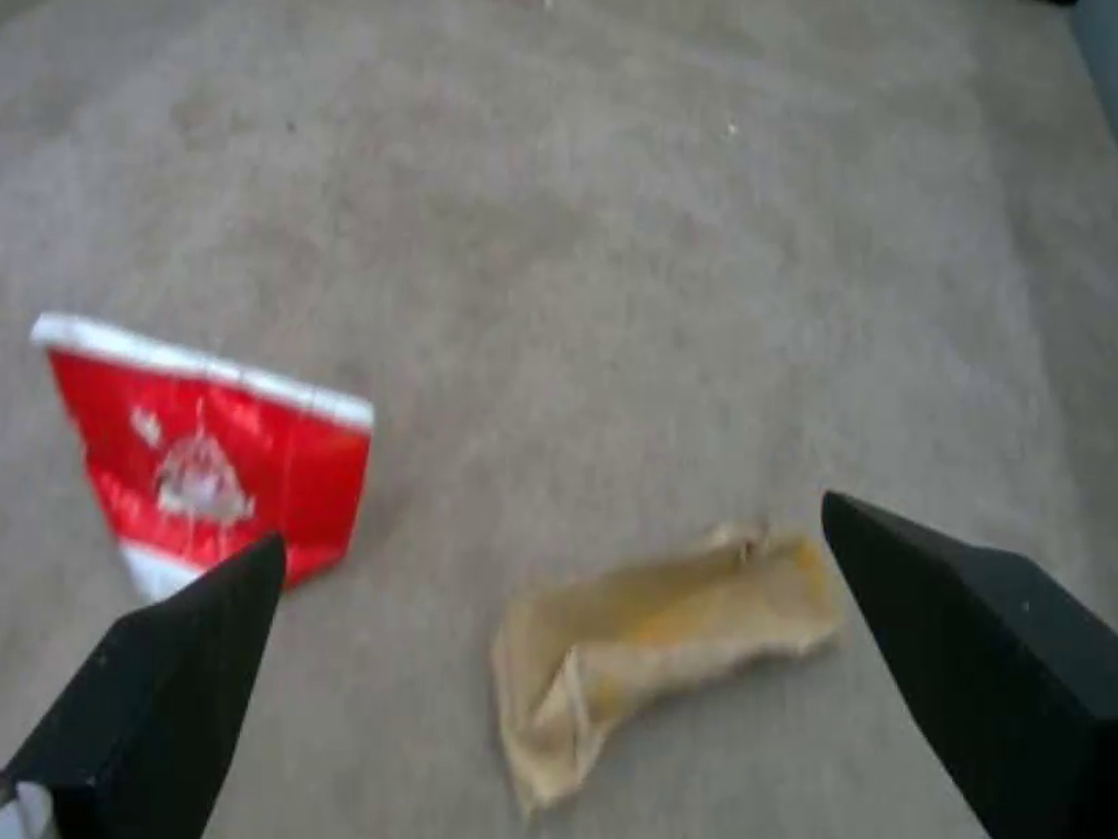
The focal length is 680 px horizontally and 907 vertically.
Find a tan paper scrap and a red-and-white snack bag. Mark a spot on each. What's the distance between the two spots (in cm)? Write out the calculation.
Tan paper scrap: at (654, 642), depth: about 30.7 cm
Red-and-white snack bag: at (208, 457), depth: about 32.5 cm
Difference across the image: about 21.9 cm
Depth difference = 32.5 - 30.7 = 1.8 cm
Total distance = sqrt(difference across the image^2 + depth difference^2) = sqrt(21.9^2 + 1.8^2) = 22.0 cm
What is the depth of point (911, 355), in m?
0.497
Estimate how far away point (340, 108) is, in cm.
60.8
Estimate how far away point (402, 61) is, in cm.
66.5
